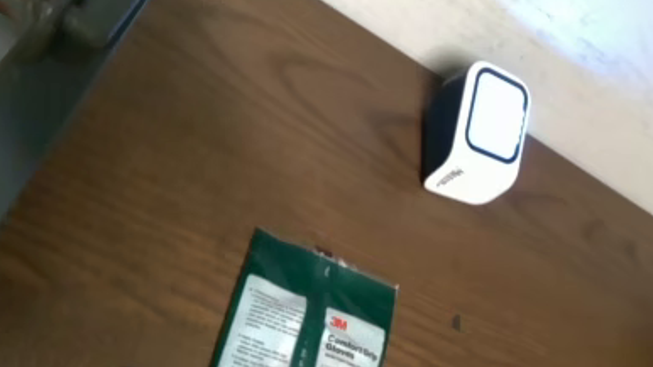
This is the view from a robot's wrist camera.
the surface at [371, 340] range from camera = 46 cm
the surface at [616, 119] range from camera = 62 cm
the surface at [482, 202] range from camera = 57 cm
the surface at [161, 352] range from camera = 38 cm
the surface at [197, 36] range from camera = 49 cm
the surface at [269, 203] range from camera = 46 cm
